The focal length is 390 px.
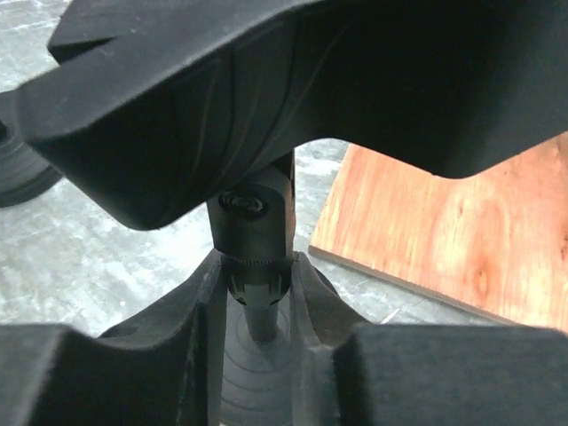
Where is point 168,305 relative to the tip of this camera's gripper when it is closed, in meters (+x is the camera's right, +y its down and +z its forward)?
(-0.018, 0.004, -0.059)

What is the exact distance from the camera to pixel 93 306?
0.837 ft

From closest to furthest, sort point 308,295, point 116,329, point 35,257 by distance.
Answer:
point 116,329
point 308,295
point 35,257

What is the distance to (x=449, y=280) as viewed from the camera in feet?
0.833

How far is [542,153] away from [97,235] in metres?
0.345

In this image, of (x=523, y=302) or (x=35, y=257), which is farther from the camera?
(x=35, y=257)

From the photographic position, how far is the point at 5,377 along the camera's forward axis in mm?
31

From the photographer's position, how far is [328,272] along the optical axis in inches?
10.58

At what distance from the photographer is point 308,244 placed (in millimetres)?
277

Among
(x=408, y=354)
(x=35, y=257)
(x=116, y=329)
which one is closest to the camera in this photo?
(x=408, y=354)

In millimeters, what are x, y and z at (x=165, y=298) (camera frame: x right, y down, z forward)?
(-30, 21, 96)

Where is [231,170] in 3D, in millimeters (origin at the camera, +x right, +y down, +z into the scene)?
(-10, -8, 69)

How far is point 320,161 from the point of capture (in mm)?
311

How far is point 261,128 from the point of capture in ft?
0.217

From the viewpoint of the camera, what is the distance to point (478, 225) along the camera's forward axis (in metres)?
0.272

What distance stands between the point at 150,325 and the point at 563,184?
319 millimetres

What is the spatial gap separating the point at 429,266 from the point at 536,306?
69 millimetres

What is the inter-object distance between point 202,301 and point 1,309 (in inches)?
9.42

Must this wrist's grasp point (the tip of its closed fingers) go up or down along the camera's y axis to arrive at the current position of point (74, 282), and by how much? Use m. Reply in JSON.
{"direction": "down", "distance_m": 0.030}

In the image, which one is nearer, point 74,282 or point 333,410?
point 333,410

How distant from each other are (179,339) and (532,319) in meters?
0.251

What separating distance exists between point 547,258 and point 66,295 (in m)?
0.327

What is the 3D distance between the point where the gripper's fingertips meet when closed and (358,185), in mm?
156

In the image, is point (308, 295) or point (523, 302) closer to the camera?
point (308, 295)

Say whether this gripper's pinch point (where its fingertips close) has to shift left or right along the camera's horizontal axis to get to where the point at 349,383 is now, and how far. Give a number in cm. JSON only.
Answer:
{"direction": "right", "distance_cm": 1.6}

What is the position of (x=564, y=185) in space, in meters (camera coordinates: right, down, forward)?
(0.208, -0.020, 0.288)

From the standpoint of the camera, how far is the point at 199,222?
0.284m
